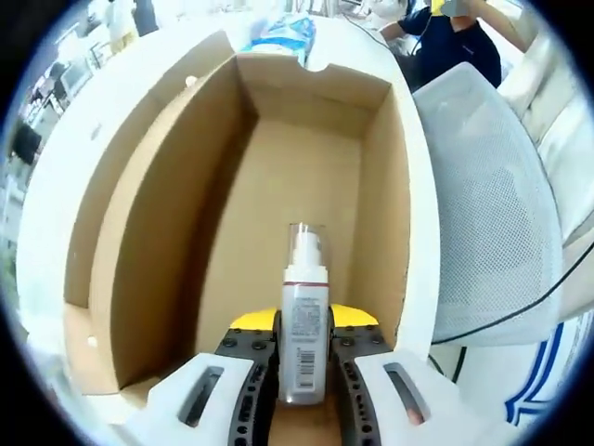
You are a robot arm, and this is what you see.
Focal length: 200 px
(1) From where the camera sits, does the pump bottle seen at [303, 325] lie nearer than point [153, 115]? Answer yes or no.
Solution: Yes.
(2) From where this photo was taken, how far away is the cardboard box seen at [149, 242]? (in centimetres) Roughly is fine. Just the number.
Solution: 10
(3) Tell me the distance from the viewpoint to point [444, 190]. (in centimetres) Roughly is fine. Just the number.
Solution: 24
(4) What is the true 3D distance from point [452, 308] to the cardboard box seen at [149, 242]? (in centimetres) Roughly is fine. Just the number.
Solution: 30
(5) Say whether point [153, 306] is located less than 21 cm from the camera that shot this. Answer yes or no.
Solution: Yes.
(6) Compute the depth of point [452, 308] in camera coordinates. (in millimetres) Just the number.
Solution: 165
